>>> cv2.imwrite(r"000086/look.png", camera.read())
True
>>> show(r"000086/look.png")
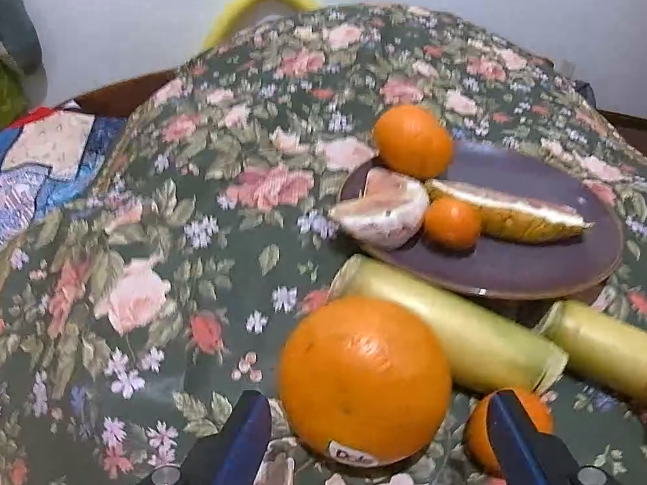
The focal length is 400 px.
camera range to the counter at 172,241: 21.4 centimeters.
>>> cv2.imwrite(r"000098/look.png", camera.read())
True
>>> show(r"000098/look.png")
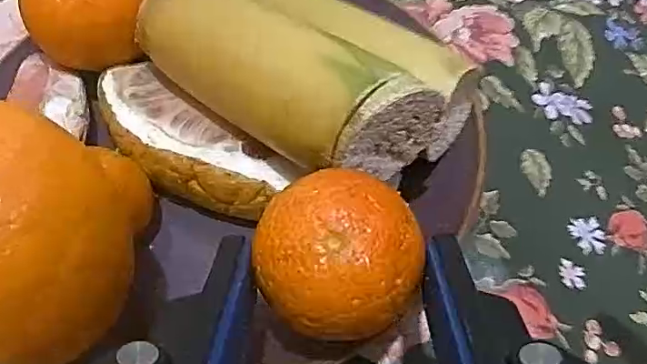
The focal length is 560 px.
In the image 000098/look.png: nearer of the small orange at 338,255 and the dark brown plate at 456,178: The small orange.
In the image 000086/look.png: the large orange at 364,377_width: 6.5 centimeters.
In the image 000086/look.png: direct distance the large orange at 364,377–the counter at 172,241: 15.7 centimeters.
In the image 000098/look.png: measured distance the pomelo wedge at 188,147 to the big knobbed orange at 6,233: 7.6 centimeters.
